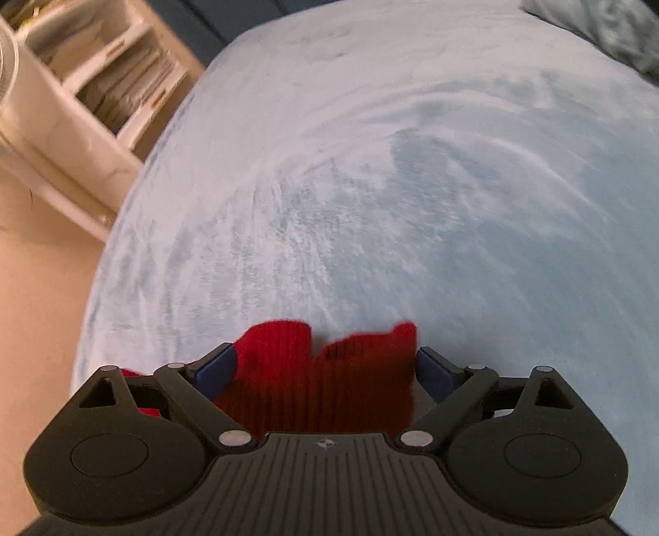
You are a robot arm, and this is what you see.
Which is more close to camera, the point at (320, 244) or the point at (213, 94)? Answer in a sentence. The point at (320, 244) is closer.
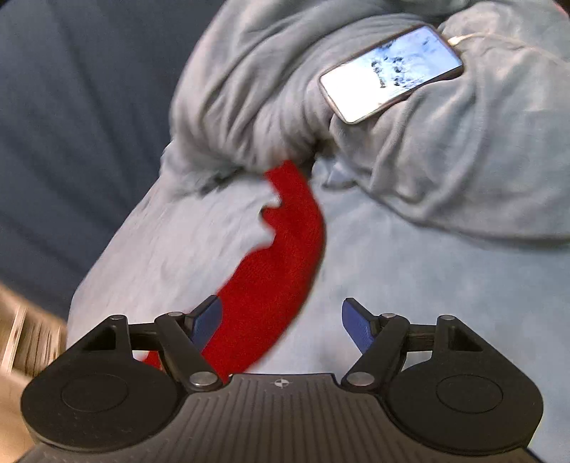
Which is more close to camera, the point at (338, 197) or the point at (330, 125)? Answer in a sentence. The point at (330, 125) is closer.
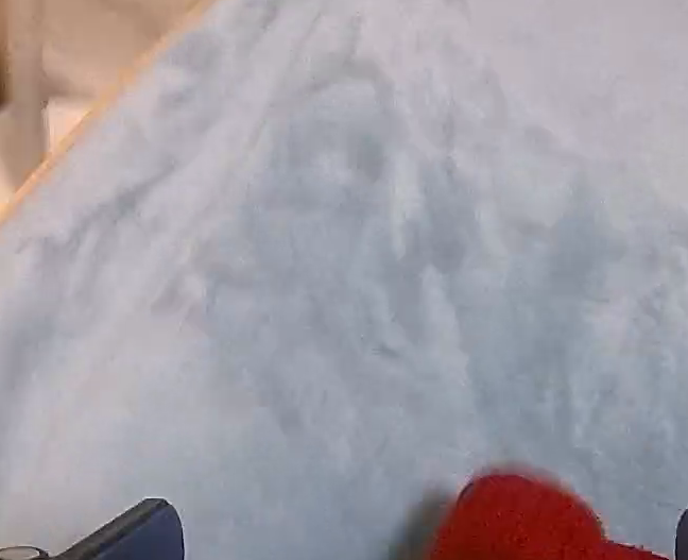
Which is more close to camera, the point at (663, 320) or the point at (464, 105)? Answer in a sentence. The point at (663, 320) is closer.
